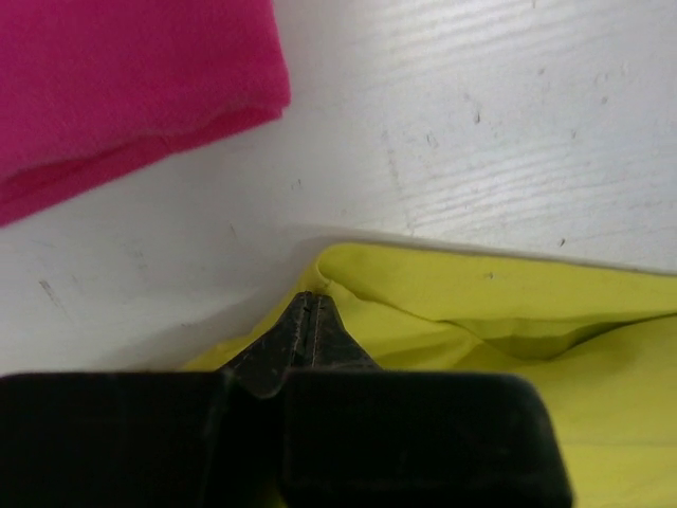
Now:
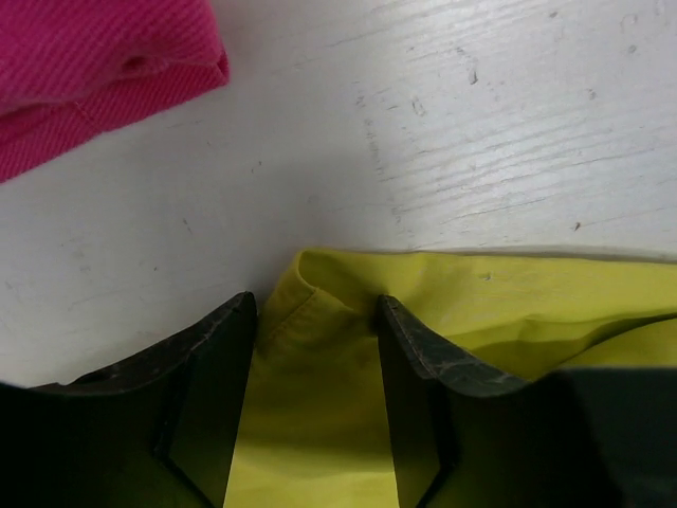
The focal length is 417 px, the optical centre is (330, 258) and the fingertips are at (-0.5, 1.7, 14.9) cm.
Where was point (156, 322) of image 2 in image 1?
[197, 315]
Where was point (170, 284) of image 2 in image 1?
[213, 281]
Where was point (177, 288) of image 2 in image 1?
[218, 285]
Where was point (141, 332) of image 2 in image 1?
[183, 324]
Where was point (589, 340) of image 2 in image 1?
[573, 339]
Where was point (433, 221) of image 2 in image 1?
[441, 234]
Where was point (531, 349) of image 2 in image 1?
[523, 345]
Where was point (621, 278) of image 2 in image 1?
[599, 287]
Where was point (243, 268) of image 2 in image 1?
[277, 269]
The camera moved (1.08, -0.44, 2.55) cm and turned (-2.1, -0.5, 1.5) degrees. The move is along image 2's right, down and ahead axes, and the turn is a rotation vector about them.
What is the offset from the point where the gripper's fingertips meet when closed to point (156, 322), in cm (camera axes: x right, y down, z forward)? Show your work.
Same point in image 1: (197, 315)
Lens distortion: small
Corrected for the turn = (197, 315) rotated by (2.1, 0.5, -1.5) degrees = (203, 303)
Parallax in x = 203 - 156 = 47 px
Pixels from centre = 203 - 330 = -127 px
Depth = (focal length * move right - pixels from centre * move ahead) / parallax = (417 * 1.08 - (-127) * 2.55) / 47 = (450.36 - (-323.85)) / 47 = 774.21 / 47 = 16.5 cm
Right of the camera = (x - centre x) * depth / focal length = (156 - 330) * 16.5 / 417 = -6.9 cm
Down from the camera = (y - centre y) * depth / focal length = (322 - 258) * 16.5 / 417 = 2.5 cm
From the fingertips = (right, down, depth) - fingertips = (-6.9, 2.5, 16.5) - (-0.5, 1.7, 14.9) = (-6.4, 0.8, 1.6) cm
Between the fingers? no
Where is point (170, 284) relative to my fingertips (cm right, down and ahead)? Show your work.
Same point in image 1: (213, 281)
Lens distortion: small
Corrected for the turn = (213, 281) rotated by (2.1, 0.5, -1.5) degrees = (218, 269)
Parallax in x = 218 - 170 = 48 px
Pixels from centre = 218 - 330 = -112 px
Depth = (focal length * move right - pixels from centre * move ahead) / parallax = (417 * 1.08 - (-112) * 2.55) / 48 = (450.36 - (-285.6)) / 48 = 735.96 / 48 = 15.3 cm
Right of the camera = (x - centre x) * depth / focal length = (170 - 330) * 15.3 / 417 = -5.9 cm
Down from the camera = (y - centre y) * depth / focal length = (284 - 258) * 15.3 / 417 = 1.0 cm
From the fingertips = (right, down, depth) - fingertips = (-5.9, 1.0, 15.3) - (-0.5, 1.7, 14.9) = (-5.4, -0.7, 0.4) cm
Between the fingers? no
